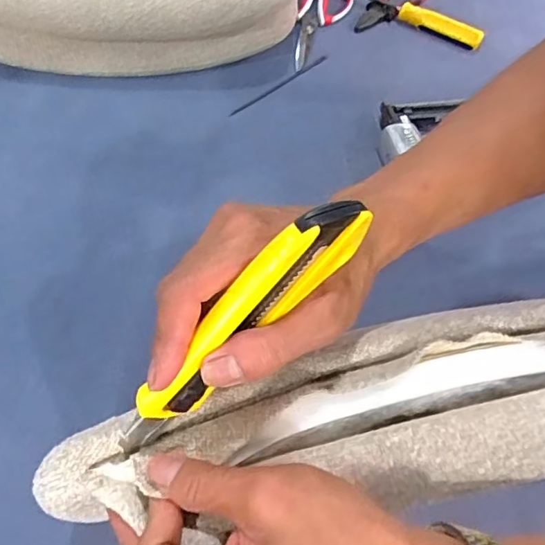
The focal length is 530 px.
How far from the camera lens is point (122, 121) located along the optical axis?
602mm

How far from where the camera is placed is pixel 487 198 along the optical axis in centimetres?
31.6

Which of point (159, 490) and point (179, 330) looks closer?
point (179, 330)

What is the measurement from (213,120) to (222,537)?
1.552 feet

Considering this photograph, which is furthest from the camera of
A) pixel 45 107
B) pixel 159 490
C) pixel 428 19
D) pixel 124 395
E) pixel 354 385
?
pixel 428 19

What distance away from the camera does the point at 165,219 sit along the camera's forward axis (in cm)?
55.5

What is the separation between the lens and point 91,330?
0.504 metres

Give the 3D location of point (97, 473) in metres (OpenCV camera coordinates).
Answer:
(-0.088, 0.097, 0.271)

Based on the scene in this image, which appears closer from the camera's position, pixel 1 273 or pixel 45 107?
pixel 1 273

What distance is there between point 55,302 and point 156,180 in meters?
0.167

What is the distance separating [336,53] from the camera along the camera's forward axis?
0.686 meters

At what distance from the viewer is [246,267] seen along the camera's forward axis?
0.786 ft

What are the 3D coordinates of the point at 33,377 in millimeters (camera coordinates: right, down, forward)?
(-219, 92, 479)

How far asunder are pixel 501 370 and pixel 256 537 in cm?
16.5

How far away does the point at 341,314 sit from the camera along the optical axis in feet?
0.839

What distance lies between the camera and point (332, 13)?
71.4cm

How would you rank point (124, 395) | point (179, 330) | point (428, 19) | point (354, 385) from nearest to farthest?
point (179, 330) < point (354, 385) < point (124, 395) < point (428, 19)

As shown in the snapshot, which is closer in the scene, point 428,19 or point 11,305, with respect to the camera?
point 11,305

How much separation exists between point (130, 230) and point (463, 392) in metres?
0.356

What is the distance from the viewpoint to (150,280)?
1.741ft

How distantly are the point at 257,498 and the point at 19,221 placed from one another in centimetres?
42.2

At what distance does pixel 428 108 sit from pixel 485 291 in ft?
0.722

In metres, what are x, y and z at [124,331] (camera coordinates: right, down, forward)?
(-0.145, 0.053, 0.511)
